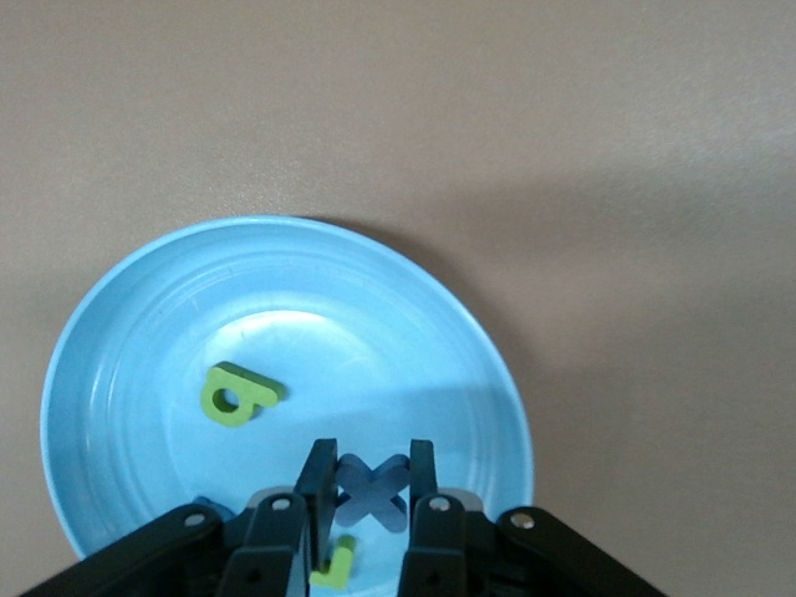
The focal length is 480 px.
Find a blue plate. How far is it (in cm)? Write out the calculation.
Location: (382, 361)
Edge pixels: (43, 397), (498, 354)
Apparent size = √((498 − 43)² + (397 − 354)²) = 457 px
Actual size ≈ 18.1 cm
Depth = focal length × actual size ÷ apparent size = 480 × 18.1 ÷ 457 = 19.0 cm
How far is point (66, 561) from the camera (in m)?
0.240
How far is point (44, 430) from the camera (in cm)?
19.5
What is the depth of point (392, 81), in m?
0.186
